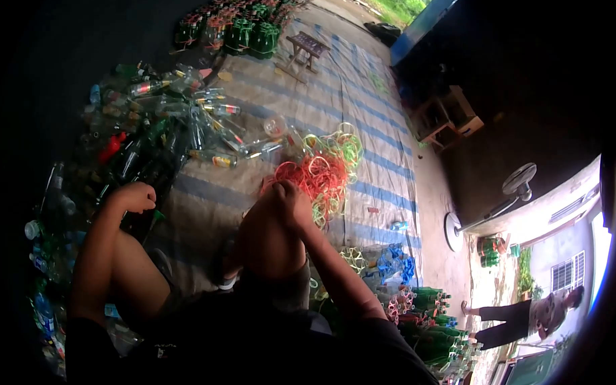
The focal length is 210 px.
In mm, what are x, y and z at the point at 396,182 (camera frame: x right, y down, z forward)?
(678, -72, 1487)

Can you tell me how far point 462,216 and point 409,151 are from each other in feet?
3.24

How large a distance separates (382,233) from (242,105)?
3.932 feet

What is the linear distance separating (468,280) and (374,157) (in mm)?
1735

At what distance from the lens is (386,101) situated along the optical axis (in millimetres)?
1916

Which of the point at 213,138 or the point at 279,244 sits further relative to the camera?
the point at 213,138

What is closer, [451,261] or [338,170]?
[338,170]

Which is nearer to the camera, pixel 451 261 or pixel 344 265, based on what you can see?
pixel 344 265

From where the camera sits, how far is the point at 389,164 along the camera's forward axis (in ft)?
5.03

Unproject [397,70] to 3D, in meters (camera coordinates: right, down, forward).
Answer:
(1.310, -1.728, 2.400)

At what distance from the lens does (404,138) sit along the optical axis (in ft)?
5.90

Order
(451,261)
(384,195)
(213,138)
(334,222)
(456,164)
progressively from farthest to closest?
(456,164) > (451,261) > (384,195) > (334,222) > (213,138)

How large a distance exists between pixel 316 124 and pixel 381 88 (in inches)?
48.60

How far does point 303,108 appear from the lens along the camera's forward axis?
53.56 inches

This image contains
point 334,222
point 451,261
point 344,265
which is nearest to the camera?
point 344,265

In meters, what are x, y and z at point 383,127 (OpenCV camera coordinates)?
(0.676, -0.573, 1.703)

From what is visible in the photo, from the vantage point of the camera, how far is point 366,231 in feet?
3.92

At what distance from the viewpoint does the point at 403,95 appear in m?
2.23

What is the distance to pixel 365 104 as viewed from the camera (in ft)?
5.61

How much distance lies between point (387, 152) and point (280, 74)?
104.1cm

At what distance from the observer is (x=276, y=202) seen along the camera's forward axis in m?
0.47

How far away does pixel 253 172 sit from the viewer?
103.2cm

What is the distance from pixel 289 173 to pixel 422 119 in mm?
1886
